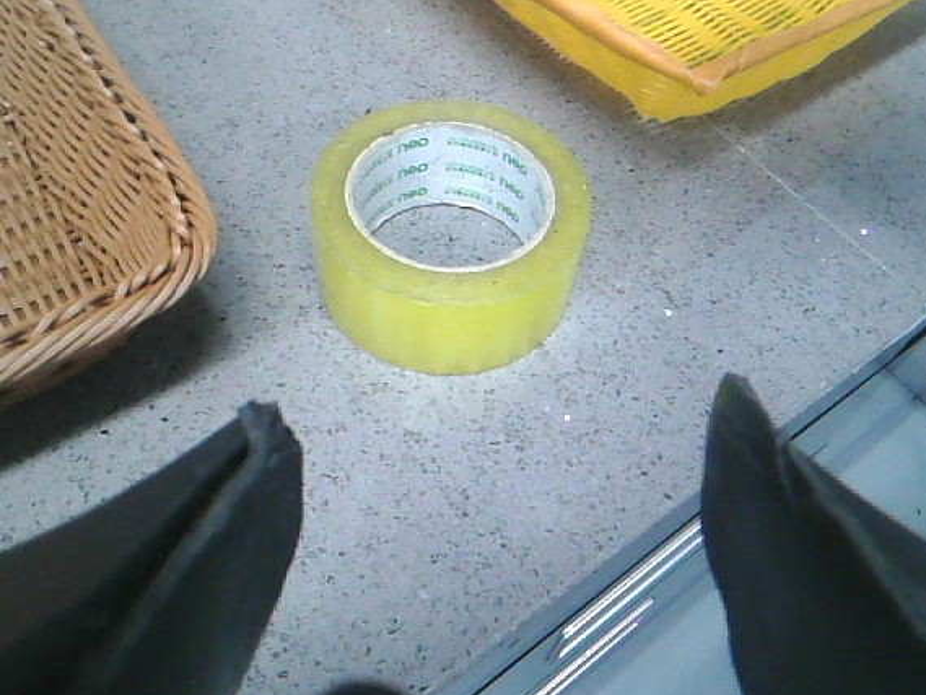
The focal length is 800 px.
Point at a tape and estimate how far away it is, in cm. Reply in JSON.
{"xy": [464, 153], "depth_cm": 34.9}
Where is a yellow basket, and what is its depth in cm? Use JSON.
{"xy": [695, 21], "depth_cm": 46.5}
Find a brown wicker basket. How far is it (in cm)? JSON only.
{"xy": [106, 217], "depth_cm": 30.8}
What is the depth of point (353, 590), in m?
0.26
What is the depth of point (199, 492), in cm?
8.4
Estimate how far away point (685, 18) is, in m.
0.47
